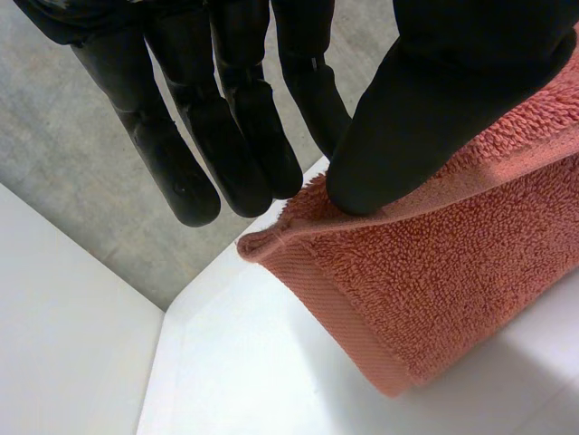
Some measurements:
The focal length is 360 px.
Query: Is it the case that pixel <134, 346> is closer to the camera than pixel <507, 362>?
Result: no
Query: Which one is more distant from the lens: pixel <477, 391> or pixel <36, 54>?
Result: pixel <36, 54>
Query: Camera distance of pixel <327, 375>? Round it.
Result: 24 centimeters
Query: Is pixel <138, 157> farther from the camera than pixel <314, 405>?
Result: yes
